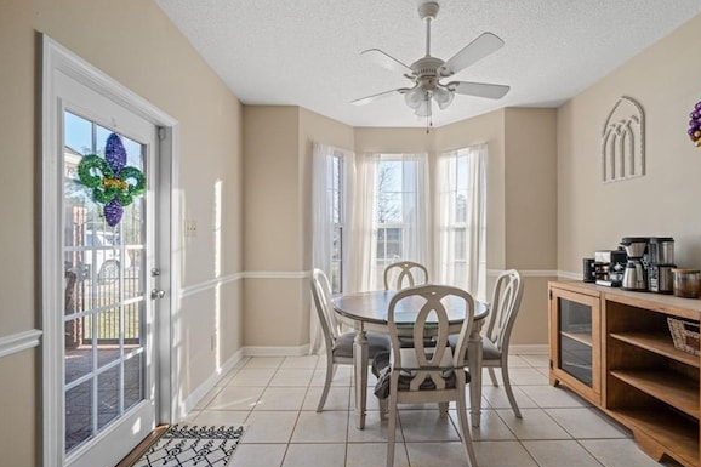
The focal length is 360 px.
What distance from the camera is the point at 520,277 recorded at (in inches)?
96.0

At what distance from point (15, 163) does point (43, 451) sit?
109cm

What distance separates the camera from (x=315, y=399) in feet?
9.19

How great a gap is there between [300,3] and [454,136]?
262 cm

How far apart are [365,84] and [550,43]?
147 centimetres

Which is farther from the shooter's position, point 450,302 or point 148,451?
point 450,302

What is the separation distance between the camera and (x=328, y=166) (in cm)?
411

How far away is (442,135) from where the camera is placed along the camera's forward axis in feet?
14.4

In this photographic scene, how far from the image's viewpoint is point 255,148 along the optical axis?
12.7ft

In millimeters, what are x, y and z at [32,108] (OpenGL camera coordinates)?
(-1187, 466, -1395)

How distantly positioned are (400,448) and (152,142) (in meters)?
2.45

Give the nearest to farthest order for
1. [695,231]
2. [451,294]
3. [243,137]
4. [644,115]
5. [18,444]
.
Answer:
[18,444]
[451,294]
[695,231]
[644,115]
[243,137]

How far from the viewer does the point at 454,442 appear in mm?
2171

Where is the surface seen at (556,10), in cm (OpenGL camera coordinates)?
(126, 137, -218)

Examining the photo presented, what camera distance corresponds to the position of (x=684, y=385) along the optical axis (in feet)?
6.82

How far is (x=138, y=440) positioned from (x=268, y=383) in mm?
1070

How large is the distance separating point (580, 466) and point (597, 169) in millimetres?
2471

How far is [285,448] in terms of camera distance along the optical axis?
2154 millimetres

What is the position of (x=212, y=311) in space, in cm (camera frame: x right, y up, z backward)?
(-116, -66, -309)

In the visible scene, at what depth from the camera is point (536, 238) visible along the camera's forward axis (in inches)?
149

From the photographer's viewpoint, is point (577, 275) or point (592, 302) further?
point (577, 275)

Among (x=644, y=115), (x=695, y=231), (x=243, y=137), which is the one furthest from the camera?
(x=243, y=137)

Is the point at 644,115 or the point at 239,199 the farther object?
the point at 239,199
